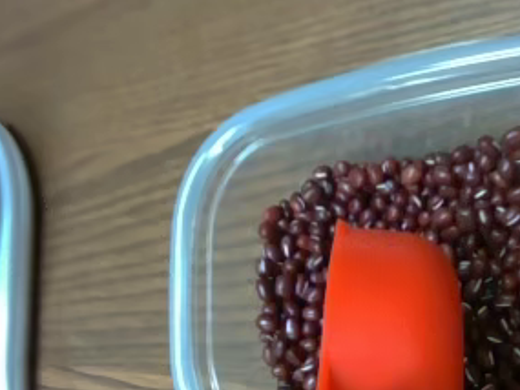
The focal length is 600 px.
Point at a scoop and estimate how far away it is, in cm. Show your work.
Location: (393, 332)
Edge pixels: (322, 351), (462, 365)
Size in the image = √((462 - 322)² + (365 - 351)²) = 141 px
Real size ≈ 3.2 cm
Distance from the camera = focal length · real size / size in the image = 600 · 3.2 / 141 = 13.6 cm
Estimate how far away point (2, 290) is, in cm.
32.6
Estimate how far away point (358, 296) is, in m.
0.133
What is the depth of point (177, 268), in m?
0.188
